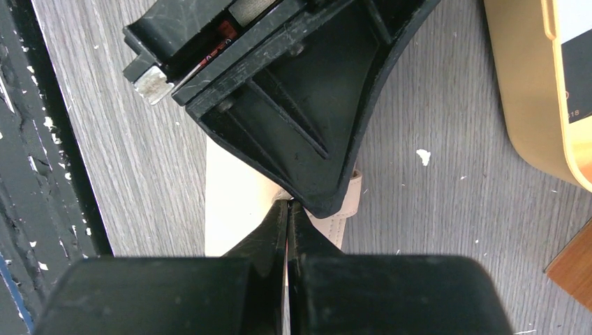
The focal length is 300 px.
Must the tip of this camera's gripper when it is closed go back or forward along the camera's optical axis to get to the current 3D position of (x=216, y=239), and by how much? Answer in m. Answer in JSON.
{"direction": "forward", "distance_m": 0.032}

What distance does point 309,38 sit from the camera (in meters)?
0.092

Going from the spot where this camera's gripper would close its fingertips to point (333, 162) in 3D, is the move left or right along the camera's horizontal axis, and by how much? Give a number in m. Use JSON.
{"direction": "right", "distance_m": 0.019}

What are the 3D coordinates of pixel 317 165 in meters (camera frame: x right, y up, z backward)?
(0.010, 0.002, -0.122)

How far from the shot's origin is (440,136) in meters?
0.164

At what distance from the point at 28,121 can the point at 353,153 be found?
0.172 metres

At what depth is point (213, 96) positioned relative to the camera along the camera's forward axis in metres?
0.088

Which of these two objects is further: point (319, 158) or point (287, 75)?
point (319, 158)

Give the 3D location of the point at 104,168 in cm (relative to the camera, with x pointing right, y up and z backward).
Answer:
(-10.6, 0.2, -16.9)

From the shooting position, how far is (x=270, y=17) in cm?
7.4

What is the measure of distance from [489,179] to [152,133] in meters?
0.191

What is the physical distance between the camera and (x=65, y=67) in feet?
0.499

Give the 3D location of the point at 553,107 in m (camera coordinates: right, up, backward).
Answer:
(0.103, 0.025, -0.118)

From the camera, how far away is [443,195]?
0.175 meters

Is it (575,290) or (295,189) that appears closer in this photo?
(295,189)

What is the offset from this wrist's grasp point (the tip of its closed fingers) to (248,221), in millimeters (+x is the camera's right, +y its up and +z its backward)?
(-23, -11, -26)

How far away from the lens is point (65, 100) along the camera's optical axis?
0.517 ft

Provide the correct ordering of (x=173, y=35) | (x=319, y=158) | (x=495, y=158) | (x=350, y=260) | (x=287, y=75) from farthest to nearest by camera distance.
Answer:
(x=495, y=158) > (x=319, y=158) > (x=287, y=75) > (x=173, y=35) > (x=350, y=260)

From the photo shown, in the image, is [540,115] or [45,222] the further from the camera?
[45,222]

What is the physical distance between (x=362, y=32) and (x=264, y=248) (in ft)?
0.231

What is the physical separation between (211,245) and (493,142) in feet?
0.566

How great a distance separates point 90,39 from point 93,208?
0.310 ft

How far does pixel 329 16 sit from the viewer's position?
75mm

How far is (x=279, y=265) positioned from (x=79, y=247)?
173mm

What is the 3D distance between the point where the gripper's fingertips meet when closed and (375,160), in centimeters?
5.8

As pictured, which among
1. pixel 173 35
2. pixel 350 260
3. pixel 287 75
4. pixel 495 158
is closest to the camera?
pixel 350 260

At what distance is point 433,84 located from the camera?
15.6cm
